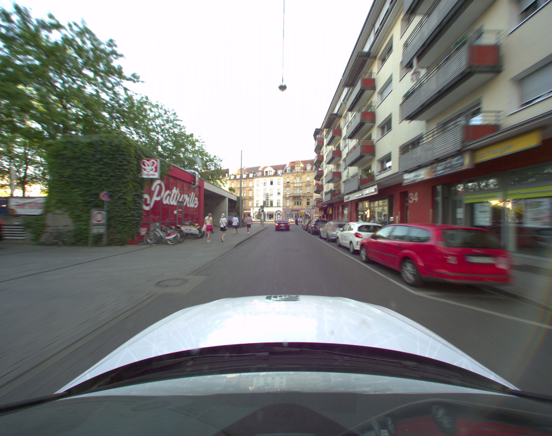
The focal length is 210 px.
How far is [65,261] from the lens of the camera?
706cm

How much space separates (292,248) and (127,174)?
29.2 ft

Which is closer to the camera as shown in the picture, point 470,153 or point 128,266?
point 128,266

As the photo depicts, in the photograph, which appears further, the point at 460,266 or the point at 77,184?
the point at 77,184

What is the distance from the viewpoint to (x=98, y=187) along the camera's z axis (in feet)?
32.9

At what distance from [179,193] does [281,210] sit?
56859 mm

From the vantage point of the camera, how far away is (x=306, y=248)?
10.8 metres

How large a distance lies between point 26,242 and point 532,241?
2378cm

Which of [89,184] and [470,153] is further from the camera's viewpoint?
[89,184]

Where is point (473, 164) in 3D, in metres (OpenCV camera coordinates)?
(6.86, -1.84, 7.32)

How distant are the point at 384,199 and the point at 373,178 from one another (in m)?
2.70

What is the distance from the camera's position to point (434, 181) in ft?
34.5

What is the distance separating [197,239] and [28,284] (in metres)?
9.61

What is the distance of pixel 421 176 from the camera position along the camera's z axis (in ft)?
32.1

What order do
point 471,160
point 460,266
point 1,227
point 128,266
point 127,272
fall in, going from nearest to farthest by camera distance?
point 460,266 → point 127,272 → point 128,266 → point 471,160 → point 1,227

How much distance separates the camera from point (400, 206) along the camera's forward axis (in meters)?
13.7

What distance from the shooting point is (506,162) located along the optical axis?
717cm

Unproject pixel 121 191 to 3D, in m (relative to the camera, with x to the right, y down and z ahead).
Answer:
(-7.69, -1.22, 10.04)

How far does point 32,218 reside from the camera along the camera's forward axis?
404 inches

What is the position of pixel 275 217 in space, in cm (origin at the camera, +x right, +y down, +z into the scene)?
(-151, 13, 7273)

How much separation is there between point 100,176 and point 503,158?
16.8m

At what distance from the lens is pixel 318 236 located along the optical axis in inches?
772

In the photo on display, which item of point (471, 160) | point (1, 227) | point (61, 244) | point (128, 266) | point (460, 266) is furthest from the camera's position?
point (61, 244)
